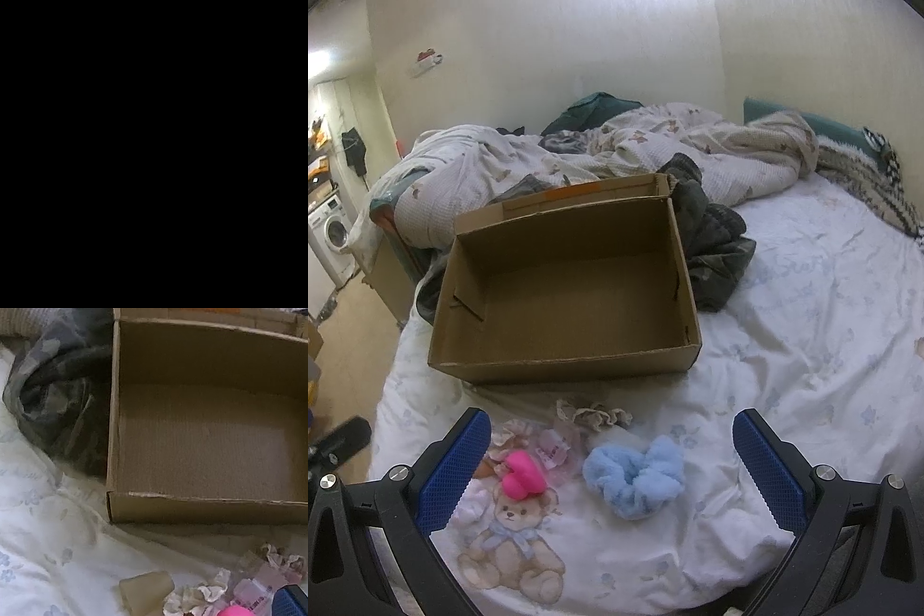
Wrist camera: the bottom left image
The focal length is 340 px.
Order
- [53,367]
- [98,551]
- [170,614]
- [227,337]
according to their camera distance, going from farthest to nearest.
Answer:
1. [53,367]
2. [227,337]
3. [98,551]
4. [170,614]

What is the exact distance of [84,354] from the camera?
1.326 feet

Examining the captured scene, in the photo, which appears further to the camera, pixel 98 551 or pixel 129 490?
pixel 129 490

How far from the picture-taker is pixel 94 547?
295mm

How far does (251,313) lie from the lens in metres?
0.472

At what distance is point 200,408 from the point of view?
0.396 m

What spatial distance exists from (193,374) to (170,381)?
0.031 meters

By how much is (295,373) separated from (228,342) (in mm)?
104

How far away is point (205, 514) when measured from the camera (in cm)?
28.8

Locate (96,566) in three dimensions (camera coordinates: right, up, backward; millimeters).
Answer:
(-51, -93, -283)

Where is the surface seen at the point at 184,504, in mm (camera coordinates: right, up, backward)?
(24, -32, -256)

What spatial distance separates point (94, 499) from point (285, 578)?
0.201 meters

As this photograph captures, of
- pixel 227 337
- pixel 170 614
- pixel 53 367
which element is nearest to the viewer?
pixel 170 614

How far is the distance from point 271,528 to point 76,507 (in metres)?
0.203

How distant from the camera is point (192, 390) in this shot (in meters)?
0.405

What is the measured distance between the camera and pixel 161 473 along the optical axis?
1.165 feet

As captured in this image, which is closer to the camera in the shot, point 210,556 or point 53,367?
point 210,556

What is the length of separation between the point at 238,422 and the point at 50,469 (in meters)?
0.225

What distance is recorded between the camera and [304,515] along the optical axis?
294 mm

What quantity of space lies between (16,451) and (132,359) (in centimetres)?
17.1

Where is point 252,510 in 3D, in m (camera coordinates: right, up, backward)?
(0.083, -0.040, -0.272)

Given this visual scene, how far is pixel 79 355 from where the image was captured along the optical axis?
400 millimetres

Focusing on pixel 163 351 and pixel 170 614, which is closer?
pixel 170 614
